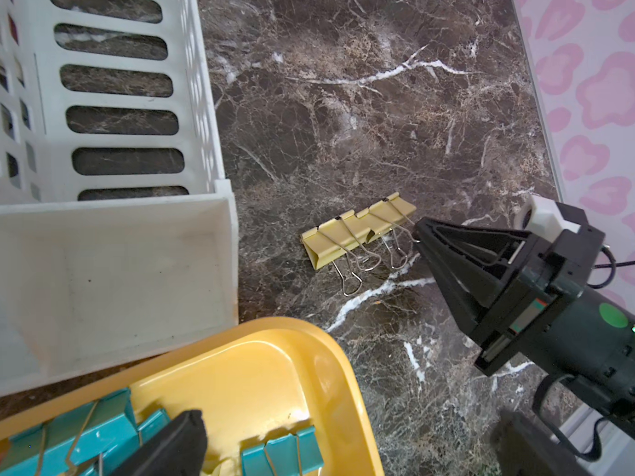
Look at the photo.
Is the cream slotted plastic file organiser located at (64, 289) located at the right of the gripper, in this picture?

No

can u tell if the shallow yellow-orange plastic storage box located at (266, 376) is left or right of gripper

left

After going 4 centimeters forward, am I still short of the cream slotted plastic file organiser located at (64, 289)?

Yes

In this picture, how far from the camera is the shallow yellow-orange plastic storage box located at (266, 376), in cm? Leave out the unit.

21.5

